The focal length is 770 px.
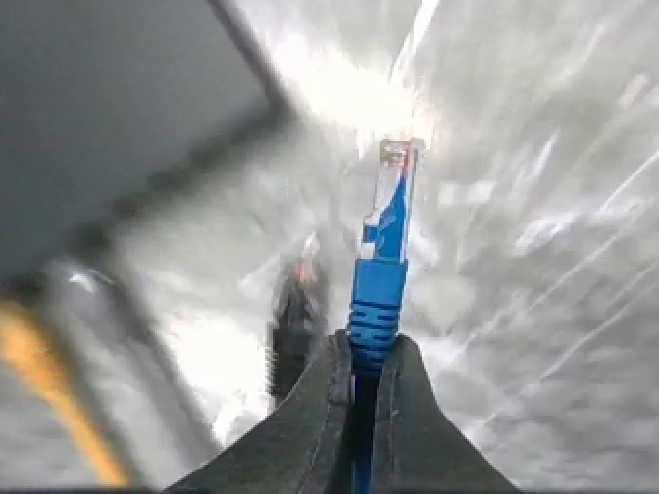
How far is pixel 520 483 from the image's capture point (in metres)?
0.24

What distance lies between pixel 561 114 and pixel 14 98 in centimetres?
16.5

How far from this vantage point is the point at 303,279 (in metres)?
0.25

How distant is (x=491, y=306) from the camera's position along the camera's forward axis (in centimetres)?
23.8

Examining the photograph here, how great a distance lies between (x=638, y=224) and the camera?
228 millimetres

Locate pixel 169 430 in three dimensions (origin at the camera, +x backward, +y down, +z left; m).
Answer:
(-0.260, 0.061, 0.053)

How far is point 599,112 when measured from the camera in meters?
0.23

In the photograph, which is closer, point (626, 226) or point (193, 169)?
point (626, 226)

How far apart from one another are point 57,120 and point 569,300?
16.4 cm

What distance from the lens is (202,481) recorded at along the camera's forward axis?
0.269 feet

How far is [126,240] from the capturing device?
0.26 meters

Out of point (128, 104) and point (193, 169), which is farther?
point (193, 169)

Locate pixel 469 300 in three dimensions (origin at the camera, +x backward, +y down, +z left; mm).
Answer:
(-239, 17, -44)

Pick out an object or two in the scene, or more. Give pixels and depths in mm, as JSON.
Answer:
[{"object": "blue plug", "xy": [383, 257], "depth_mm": 133}]

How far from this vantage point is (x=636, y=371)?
0.23m

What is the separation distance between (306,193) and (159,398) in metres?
0.08

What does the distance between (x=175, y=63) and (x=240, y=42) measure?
0.065ft

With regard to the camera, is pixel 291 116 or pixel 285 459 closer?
pixel 285 459
